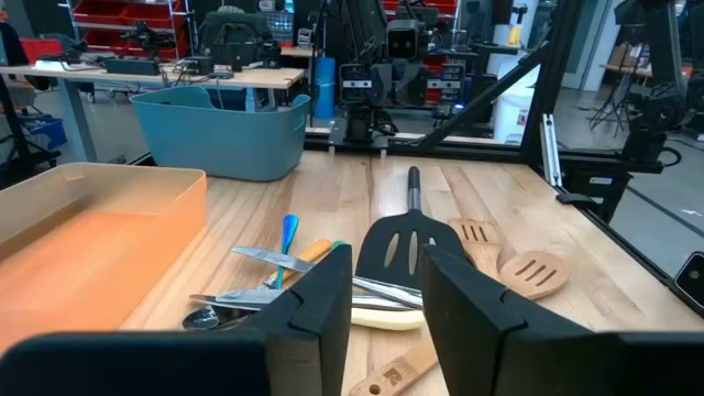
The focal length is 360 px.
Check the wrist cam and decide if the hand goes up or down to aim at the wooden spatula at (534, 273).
Down.
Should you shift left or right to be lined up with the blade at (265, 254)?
Left.
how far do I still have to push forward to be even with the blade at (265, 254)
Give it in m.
Approximately 0.244 meters.
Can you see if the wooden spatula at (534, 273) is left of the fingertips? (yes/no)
No.
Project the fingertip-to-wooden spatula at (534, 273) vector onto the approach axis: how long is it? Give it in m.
Approximately 0.255 meters.
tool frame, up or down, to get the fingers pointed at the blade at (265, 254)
Down.
